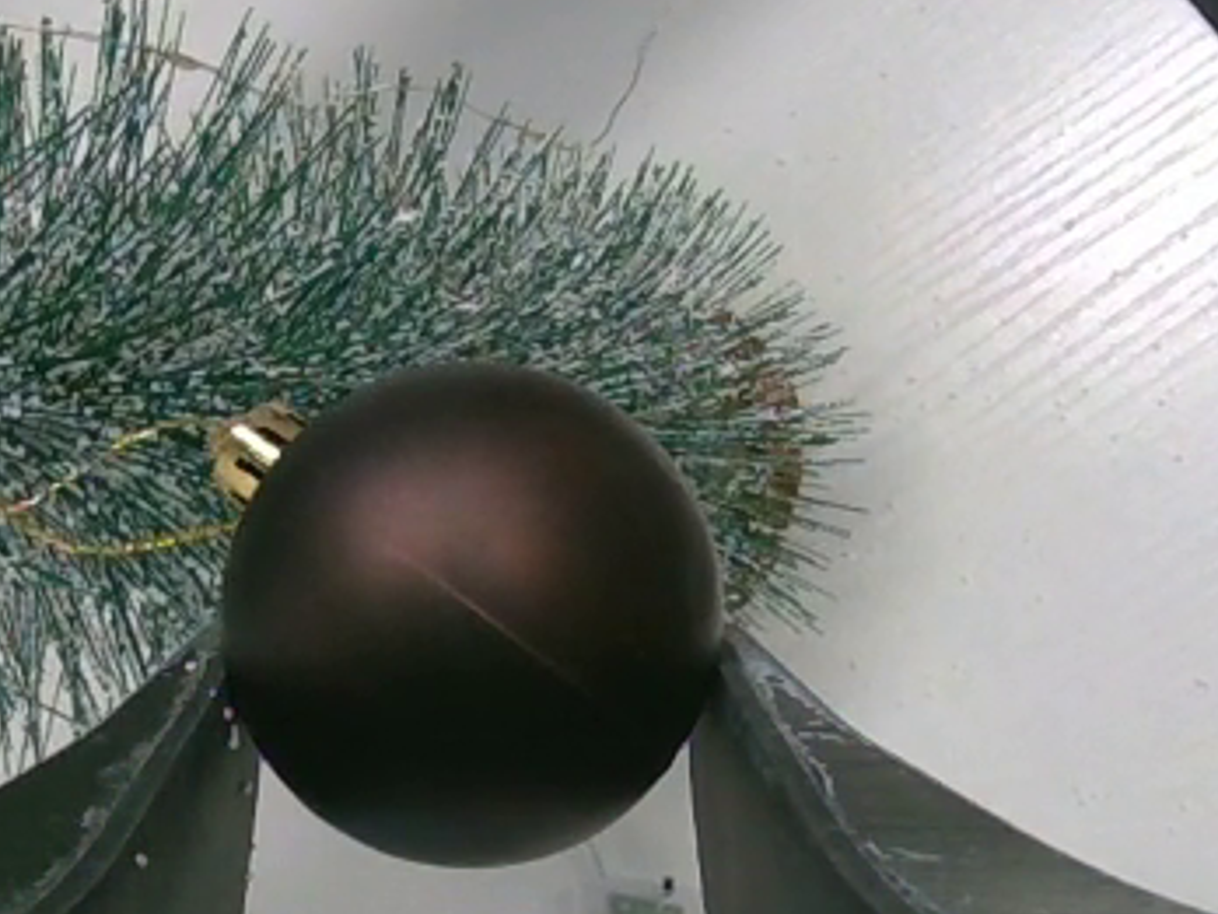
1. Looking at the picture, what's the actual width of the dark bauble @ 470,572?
It measures about 0.047 metres.
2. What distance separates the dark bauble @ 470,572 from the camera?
Its depth is about 0.119 metres.
